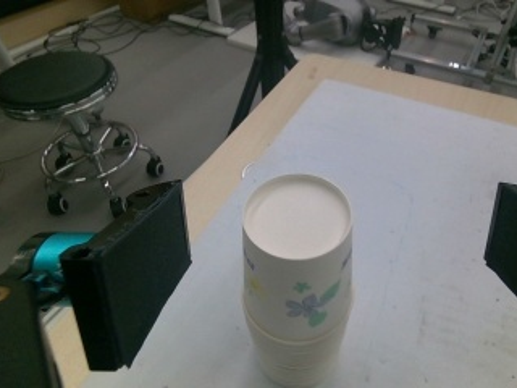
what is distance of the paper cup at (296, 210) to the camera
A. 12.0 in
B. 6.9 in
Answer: B
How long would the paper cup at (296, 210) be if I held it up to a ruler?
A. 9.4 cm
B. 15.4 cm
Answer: A
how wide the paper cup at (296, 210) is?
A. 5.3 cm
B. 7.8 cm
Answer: A
